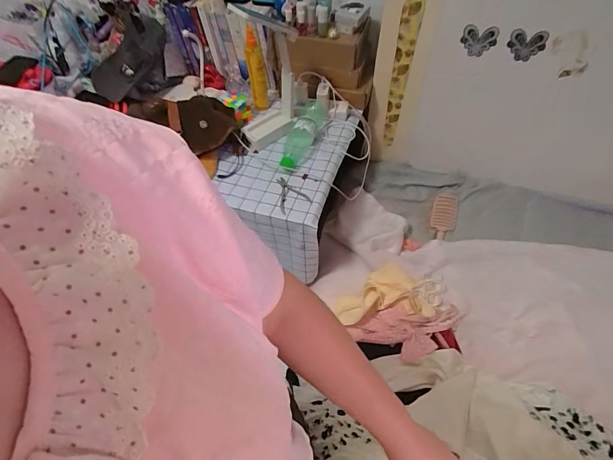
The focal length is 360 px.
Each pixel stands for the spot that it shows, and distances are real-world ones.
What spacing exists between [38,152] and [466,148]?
45.98 inches

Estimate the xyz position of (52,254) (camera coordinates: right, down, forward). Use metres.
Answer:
(-0.118, 0.012, 0.168)

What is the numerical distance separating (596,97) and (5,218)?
1166mm

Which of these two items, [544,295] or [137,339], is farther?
[544,295]

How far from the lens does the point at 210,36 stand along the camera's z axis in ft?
3.258

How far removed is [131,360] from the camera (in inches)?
6.53

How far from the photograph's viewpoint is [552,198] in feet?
3.530

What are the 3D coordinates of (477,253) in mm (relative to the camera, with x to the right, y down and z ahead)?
(461, 63, 975)

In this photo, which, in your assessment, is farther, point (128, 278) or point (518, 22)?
point (518, 22)

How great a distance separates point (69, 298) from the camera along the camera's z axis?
0.535ft

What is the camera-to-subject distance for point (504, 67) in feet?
2.921

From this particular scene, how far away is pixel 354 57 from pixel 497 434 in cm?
89.4

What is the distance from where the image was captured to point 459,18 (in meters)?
0.839

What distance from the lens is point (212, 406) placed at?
20.7 centimetres

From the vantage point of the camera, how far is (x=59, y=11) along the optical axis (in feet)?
3.551

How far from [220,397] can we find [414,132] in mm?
1131

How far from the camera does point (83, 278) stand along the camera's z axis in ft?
0.535

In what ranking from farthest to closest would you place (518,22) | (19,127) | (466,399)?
(518,22), (466,399), (19,127)

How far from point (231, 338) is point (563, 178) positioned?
118.7cm

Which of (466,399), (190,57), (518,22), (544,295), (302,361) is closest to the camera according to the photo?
(302,361)

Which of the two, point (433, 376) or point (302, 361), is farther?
point (433, 376)

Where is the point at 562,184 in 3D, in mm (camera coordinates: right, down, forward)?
(764, -137, 1079)

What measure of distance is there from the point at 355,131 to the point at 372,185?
0.205 metres
